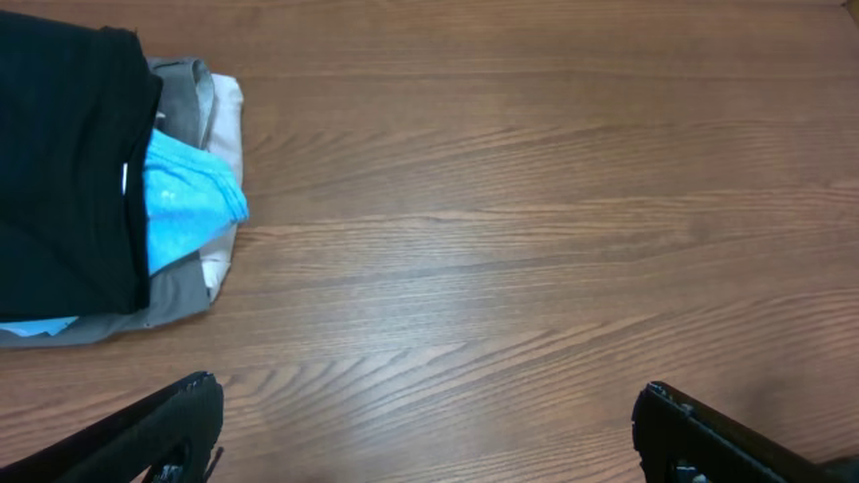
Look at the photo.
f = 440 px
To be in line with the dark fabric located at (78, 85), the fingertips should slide 28.3 centimetres to the left.
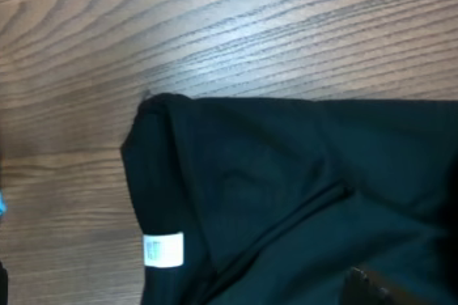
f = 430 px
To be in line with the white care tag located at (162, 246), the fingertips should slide 1.0 centimetres to the left.
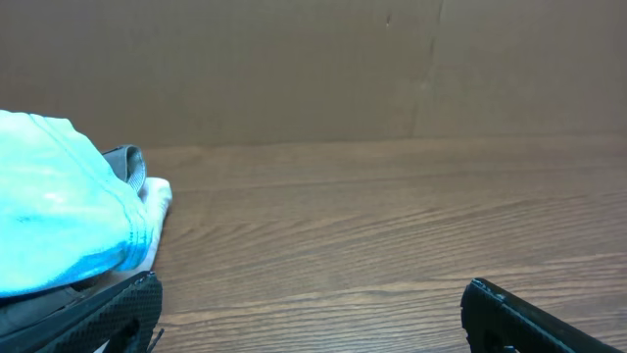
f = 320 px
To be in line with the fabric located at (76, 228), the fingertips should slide 15.2 centimetres to the left.
